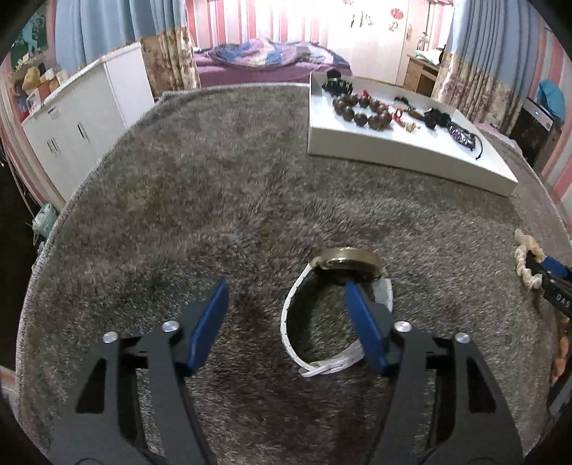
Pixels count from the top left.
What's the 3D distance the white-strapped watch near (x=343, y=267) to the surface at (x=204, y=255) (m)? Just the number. 0.092
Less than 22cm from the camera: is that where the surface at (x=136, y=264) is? Yes.
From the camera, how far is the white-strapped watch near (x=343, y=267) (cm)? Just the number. 11.8
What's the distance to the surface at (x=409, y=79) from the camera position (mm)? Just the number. 2176
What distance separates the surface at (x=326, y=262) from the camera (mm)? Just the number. 119
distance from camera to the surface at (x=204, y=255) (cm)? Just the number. 14.6
